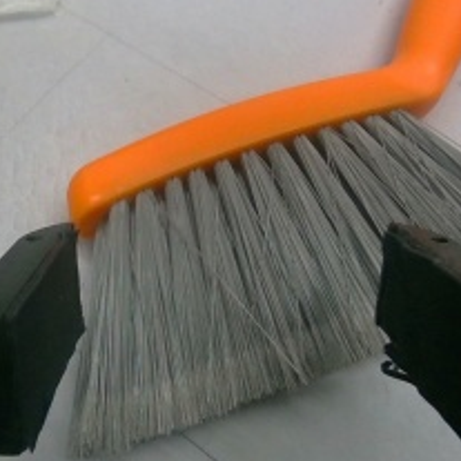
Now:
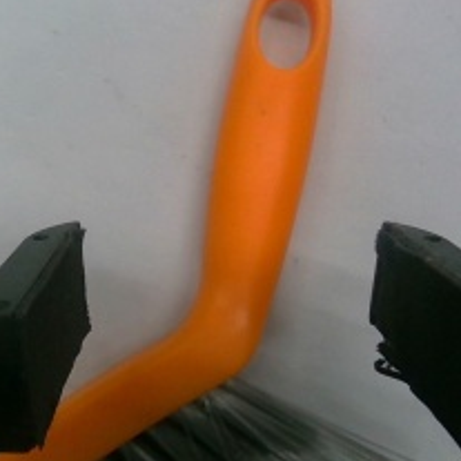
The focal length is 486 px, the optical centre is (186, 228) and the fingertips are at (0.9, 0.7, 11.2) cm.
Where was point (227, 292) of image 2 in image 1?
[423, 51]
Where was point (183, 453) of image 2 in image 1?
[380, 160]
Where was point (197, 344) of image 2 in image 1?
[398, 74]
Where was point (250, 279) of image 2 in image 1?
[440, 50]
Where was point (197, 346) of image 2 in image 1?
[398, 75]
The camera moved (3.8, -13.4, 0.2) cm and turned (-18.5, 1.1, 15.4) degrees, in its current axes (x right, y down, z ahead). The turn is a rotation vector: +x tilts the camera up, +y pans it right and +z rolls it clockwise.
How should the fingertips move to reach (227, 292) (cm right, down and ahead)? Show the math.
Same point in image 1: (423, 51)
Lens distortion: small
Corrected for the turn = (423, 51) rotated by (18.5, -1.1, -15.4) degrees = (372, -229)
Parallax in y = -229 - 292 = -521 px
Pixels from centre = -229 - 228 = -457 px
Depth = (focal length * move down - pixels from centre * move ahead) / parallax = (486 * (-13.4) - (-457) * 0.2) / (-521) = (-6512.4 - (-91.4)) / (-521) = -6421 / (-521) = 12.3 cm
Right of the camera = (x - centre x) * depth / focal length = (227 - 186) * 12.3 / 486 = 1.0 cm
Down from the camera = (y - centre y) * depth / focal length = (292 - 228) * 12.3 / 486 = 1.6 cm
From the fingertips = (right, down, depth) - fingertips = (1.0, 1.6, 12.3) - (0.9, 0.7, 11.2) = (0.1, 0.9, 1.1) cm
If I closed now, would that point be between the fingertips? maybe
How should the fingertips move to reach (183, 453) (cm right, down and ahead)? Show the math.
Same point in image 1: (380, 160)
Lens distortion: small
Corrected for the turn = (380, 160) rotated by (18.5, -1.1, -15.4) degrees = (342, -68)
Parallax in y = -68 - 453 = -521 px
Pixels from centre = -68 - 228 = -296 px
Depth = (focal length * move down - pixels from centre * move ahead) / parallax = (486 * (-13.4) - (-296) * 0.2) / (-521) = (-6512.4 - (-59.2)) / (-521) = -6453.2 / (-521) = 12.4 cm
Right of the camera = (x - centre x) * depth / focal length = (183 - 186) * 12.4 / 486 = -0.1 cm
Down from the camera = (y - centre y) * depth / focal length = (453 - 228) * 12.4 / 486 = 5.7 cm
From the fingertips = (right, down, depth) - fingertips = (-0.1, 5.7, 12.4) - (0.9, 0.7, 11.2) = (-1.0, 5.0, 1.2) cm
If I closed now, would that point be between the fingertips? no
